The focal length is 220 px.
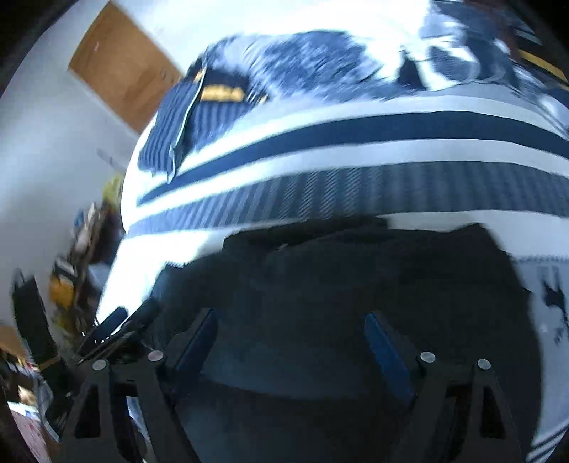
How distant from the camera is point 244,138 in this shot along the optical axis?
0.549 m

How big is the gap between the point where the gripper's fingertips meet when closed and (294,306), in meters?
0.056

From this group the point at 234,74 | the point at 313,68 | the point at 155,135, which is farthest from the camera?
the point at 155,135

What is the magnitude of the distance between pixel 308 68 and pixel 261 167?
0.371 metres

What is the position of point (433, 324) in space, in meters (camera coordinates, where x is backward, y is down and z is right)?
(-0.134, 0.056, 0.112)

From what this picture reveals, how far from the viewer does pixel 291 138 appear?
1.447ft

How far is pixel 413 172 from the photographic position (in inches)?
10.81

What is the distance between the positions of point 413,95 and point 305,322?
538 millimetres

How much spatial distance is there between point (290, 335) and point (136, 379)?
12.8cm

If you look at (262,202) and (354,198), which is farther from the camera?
(262,202)

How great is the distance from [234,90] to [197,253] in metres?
0.605

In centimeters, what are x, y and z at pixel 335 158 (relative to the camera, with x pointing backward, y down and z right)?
(-35.4, -16.3, 8.3)

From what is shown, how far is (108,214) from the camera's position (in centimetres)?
123.1

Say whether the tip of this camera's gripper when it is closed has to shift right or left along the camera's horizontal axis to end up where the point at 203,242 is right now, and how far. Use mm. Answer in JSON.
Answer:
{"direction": "left", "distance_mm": 166}

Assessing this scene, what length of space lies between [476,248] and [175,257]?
51.3 centimetres

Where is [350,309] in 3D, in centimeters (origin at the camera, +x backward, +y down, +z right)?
(-16.5, 4.6, 4.9)

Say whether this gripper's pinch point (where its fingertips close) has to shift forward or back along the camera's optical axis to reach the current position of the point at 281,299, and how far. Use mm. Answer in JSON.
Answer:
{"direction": "forward", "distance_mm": 64}

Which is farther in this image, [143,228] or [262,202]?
[143,228]

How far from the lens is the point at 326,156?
366 mm

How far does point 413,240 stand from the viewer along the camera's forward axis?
0.186 metres

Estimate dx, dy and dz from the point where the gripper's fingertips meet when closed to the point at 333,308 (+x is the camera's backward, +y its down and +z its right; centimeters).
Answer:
(-4.2, 0.9, 3.5)

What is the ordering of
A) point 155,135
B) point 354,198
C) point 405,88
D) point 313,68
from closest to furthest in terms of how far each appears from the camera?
point 354,198 → point 405,88 → point 313,68 → point 155,135

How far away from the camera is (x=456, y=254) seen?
0.525 ft

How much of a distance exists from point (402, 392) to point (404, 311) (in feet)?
0.344

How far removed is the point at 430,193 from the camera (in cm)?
24.9

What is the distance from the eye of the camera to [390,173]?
291 millimetres

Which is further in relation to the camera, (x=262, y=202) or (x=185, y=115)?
(x=185, y=115)
